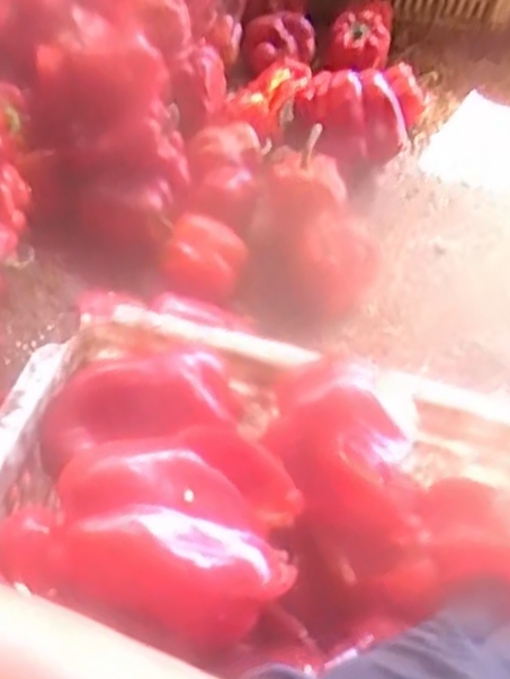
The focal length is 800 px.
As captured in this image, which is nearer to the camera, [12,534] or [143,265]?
[12,534]

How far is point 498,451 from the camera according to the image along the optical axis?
47.8cm

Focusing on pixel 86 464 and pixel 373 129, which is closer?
pixel 86 464

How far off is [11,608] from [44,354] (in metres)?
0.20

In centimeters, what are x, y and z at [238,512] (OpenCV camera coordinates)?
(-0.9, 8.1, 36.8)

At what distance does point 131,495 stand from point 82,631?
9.6cm

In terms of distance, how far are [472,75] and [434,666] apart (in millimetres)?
1201

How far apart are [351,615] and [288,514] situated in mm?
92

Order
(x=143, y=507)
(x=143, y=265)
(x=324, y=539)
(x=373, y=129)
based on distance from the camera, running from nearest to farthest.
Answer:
1. (x=143, y=507)
2. (x=324, y=539)
3. (x=143, y=265)
4. (x=373, y=129)

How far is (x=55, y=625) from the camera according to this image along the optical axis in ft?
0.84

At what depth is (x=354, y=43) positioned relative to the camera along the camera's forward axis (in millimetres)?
1274

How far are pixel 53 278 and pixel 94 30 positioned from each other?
1.413 feet

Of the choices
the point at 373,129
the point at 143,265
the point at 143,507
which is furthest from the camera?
the point at 373,129

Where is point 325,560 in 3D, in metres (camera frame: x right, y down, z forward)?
(0.036, 0.118, 0.425)

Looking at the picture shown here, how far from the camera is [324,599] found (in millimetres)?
427

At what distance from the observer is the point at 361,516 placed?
1.275 feet

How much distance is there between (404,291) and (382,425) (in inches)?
22.20

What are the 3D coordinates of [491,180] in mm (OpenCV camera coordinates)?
(301, -203, 1149)

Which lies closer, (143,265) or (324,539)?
(324,539)

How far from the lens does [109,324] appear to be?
1.526ft

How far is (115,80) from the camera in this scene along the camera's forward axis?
1.01 metres

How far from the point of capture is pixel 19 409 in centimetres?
40.7

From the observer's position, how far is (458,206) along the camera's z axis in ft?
3.57
